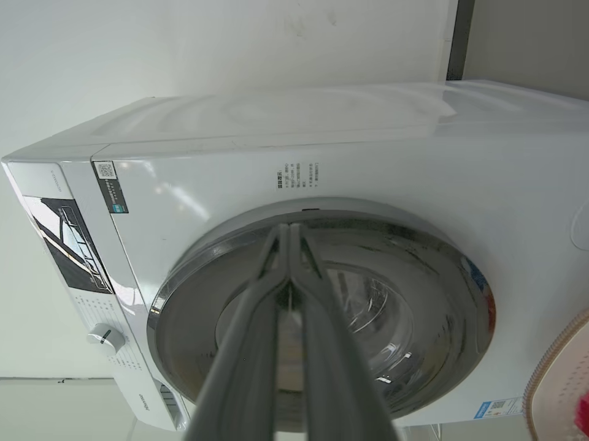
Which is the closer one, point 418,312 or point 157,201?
point 157,201

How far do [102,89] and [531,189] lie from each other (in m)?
1.019

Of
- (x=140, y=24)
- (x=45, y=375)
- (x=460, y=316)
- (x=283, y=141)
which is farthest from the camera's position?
(x=45, y=375)

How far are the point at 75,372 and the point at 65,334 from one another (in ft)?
0.974

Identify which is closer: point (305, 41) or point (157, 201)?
point (157, 201)

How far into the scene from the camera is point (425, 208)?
0.365m

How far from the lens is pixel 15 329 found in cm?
131.1

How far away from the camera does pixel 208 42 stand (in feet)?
2.603

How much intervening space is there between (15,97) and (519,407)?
4.945 feet

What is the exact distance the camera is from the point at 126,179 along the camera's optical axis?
33.1cm

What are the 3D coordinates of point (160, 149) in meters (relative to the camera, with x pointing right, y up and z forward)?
(-0.148, 0.079, 0.328)

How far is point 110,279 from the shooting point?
0.412 meters

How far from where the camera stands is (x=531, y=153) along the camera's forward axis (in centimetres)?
33.8

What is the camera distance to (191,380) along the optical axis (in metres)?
0.465

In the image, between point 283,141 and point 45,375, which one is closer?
point 283,141

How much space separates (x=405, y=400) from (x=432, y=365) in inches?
3.83

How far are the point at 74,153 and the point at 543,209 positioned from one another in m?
0.563

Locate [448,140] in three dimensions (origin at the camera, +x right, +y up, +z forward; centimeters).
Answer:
(16.4, 8.6, 32.6)

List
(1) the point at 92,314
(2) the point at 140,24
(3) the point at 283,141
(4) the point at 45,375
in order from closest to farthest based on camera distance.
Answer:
(3) the point at 283,141, (1) the point at 92,314, (2) the point at 140,24, (4) the point at 45,375

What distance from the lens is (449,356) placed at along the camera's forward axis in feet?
1.491

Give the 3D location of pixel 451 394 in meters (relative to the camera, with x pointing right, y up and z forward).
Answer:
(0.295, -0.327, 0.571)

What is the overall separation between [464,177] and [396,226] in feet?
0.349

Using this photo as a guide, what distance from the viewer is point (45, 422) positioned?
133.2cm
